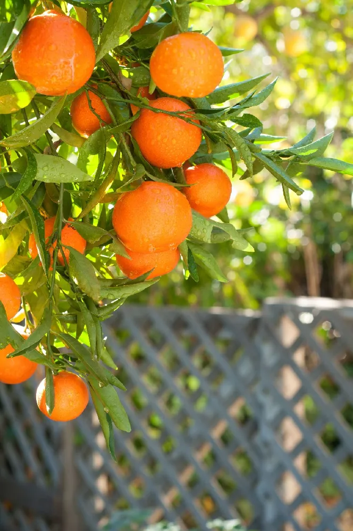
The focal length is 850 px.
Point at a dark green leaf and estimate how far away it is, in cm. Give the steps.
Location: (84, 273)
Edges: (67, 246), (98, 300)
Size in the image = √((98 − 67)² + (300 − 246)²) = 62 px
Real size ≈ 5.4 cm
Depth = focal length × real size ÷ size in the image = 850 × 5.4 ÷ 62 = 74.0 cm
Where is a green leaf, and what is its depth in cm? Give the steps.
Location: (37, 232)
Edges: (25, 197), (47, 277)
Size in the image = √((47 − 25)² + (277 − 197)²) = 83 px
Real size ≈ 7.0 cm
Depth = focal length × real size ÷ size in the image = 850 × 7.0 ÷ 83 = 71.7 cm
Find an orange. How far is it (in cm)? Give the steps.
Location: (55, 54)
Edges: (33, 17), (75, 91)
Size in the image = √((75 − 33)² + (91 − 17)²) = 85 px
Real size ≈ 6.8 cm
Depth = focal length × real size ÷ size in the image = 850 × 6.8 ÷ 85 = 68.0 cm
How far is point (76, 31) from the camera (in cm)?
68.8
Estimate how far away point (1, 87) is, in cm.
68.0
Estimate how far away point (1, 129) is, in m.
0.799
